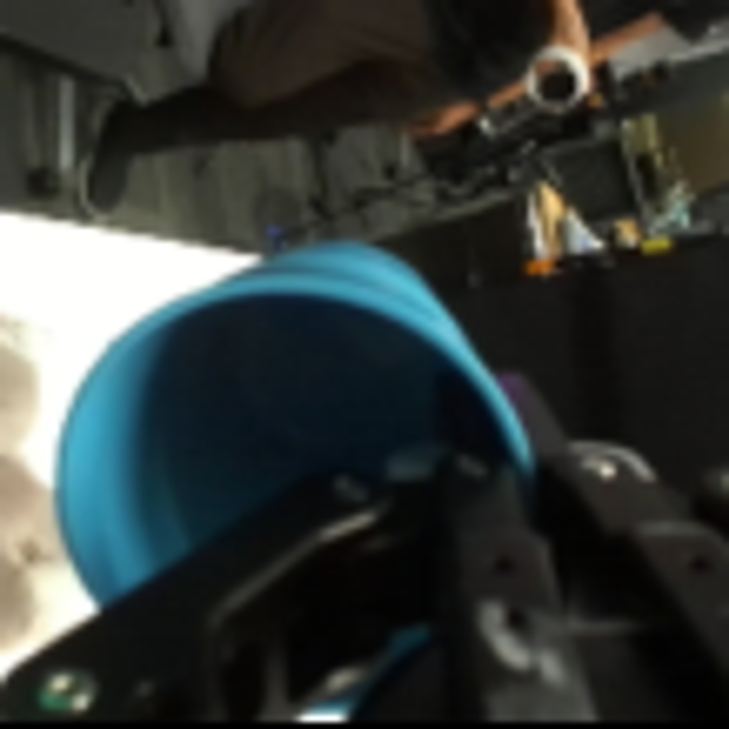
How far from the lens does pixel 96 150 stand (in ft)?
5.252

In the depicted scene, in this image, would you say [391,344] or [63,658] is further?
[391,344]

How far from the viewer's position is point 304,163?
8.399 ft

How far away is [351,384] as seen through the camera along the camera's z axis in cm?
20.0

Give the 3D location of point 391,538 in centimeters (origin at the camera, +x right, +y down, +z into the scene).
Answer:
(0.4, 2.4, 11.4)

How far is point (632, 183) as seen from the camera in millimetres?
2936

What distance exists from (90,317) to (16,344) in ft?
0.413

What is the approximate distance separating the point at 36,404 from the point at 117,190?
4.767ft

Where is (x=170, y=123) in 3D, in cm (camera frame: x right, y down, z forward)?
(-37.6, -46.8, 153.2)

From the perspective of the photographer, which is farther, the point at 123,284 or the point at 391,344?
the point at 123,284

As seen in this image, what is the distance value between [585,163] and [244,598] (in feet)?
9.771

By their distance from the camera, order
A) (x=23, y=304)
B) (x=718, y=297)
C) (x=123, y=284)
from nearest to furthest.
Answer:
1. (x=23, y=304)
2. (x=123, y=284)
3. (x=718, y=297)

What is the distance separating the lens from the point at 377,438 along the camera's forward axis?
20.5cm

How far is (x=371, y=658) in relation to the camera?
11.9cm

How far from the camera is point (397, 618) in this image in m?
0.121

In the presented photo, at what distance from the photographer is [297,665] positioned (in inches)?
4.38

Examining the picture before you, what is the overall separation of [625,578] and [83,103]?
1.764 m

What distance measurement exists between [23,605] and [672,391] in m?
0.598

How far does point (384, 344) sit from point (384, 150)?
9.421 feet

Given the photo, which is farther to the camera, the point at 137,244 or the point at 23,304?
the point at 137,244

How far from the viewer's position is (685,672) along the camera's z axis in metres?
0.086

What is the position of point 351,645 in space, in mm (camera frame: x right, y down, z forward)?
(-2, 40, 117)

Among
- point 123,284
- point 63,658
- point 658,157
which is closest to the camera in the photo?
point 63,658
